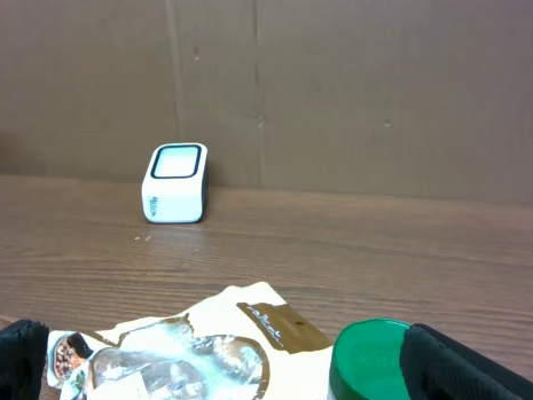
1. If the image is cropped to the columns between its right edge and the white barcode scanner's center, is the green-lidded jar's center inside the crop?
Yes
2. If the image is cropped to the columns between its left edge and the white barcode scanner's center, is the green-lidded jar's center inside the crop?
No
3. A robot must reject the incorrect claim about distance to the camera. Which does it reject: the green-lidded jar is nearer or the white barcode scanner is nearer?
The white barcode scanner is nearer
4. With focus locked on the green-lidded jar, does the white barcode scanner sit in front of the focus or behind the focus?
Behind the focus
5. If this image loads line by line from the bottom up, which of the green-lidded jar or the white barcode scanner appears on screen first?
The green-lidded jar
